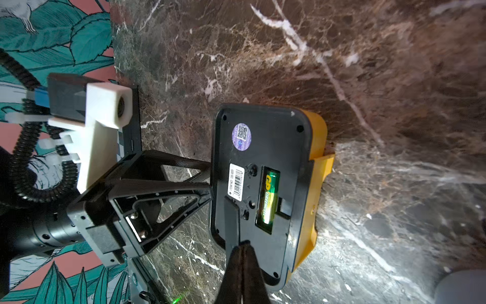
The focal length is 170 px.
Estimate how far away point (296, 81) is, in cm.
15.4
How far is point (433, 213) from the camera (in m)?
0.109
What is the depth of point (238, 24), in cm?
18.6
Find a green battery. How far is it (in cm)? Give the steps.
Position in the image: (269, 194)
Edge pixels: (264, 230), (272, 169)
Span in pixels = sqrt((272 - 264)^2 + (230 - 169)^2) = 62 px
Real span: about 5.3 cm
Distance = focal length * real span / span in pixels = 170 * 5.3 / 62 = 14.5 cm
